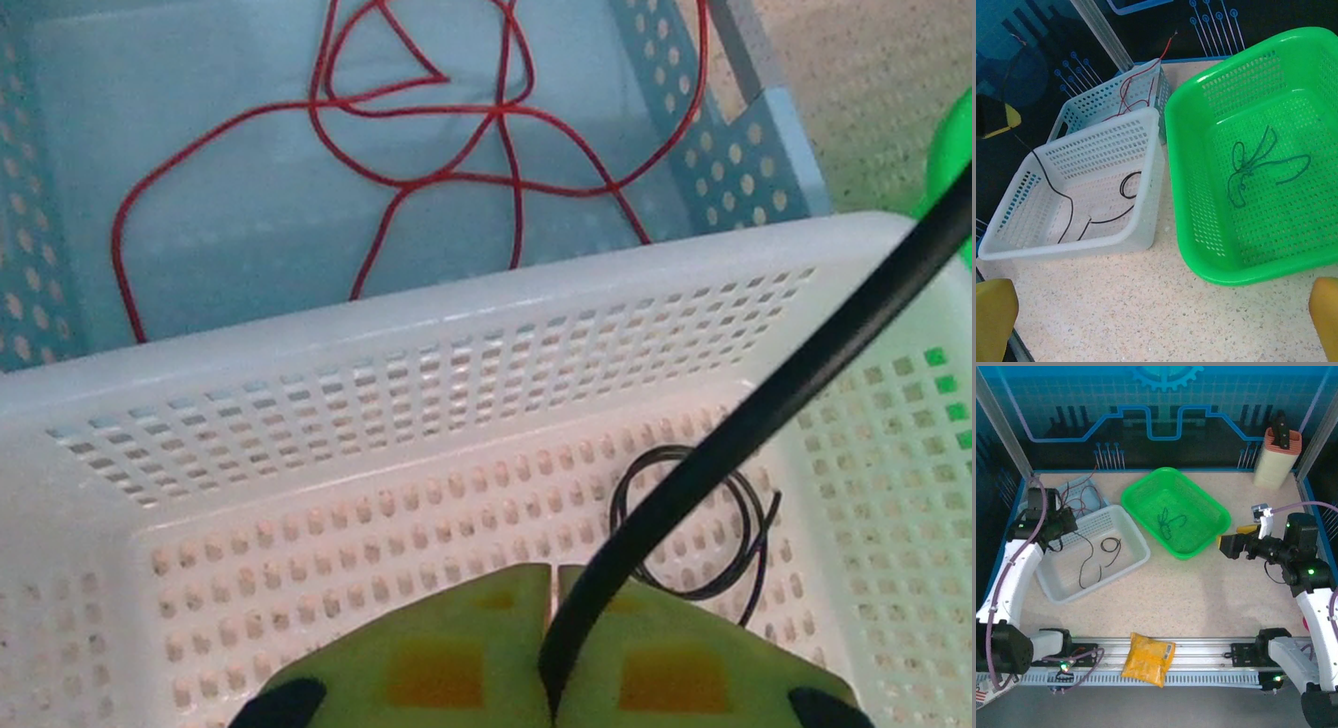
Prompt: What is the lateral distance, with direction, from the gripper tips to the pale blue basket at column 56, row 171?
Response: 207 millimeters to the left

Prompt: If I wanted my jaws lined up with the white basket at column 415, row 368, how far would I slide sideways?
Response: 45 millimeters to the left

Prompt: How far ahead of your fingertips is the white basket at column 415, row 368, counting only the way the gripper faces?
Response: 135 millimeters

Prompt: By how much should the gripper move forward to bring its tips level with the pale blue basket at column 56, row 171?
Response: 227 millimeters

